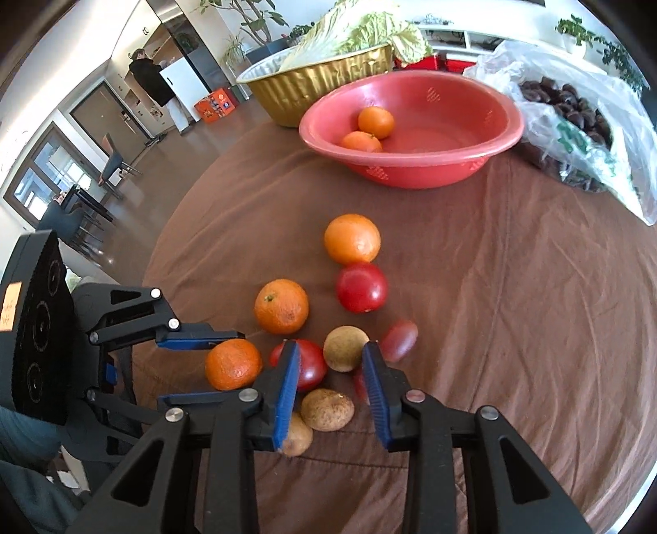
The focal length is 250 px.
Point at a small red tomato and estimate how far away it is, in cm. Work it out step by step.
Pixel: (361, 286)
Edges: (336, 287), (387, 287)
Apparent size = 387 - 336 = 51 px
Actual size ≈ 3.0 cm
Depth = focal length · actual size / apparent size = 250 · 3.0 / 51 = 14.7 cm
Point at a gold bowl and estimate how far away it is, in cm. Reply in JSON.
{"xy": [286, 93], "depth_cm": 23.9}
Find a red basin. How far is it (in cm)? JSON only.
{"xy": [452, 121], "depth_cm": 20.1}
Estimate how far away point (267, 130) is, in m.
0.34
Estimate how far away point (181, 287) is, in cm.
22.8
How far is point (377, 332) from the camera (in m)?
0.15
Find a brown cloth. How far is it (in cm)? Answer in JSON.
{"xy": [525, 280], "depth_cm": 12.6}
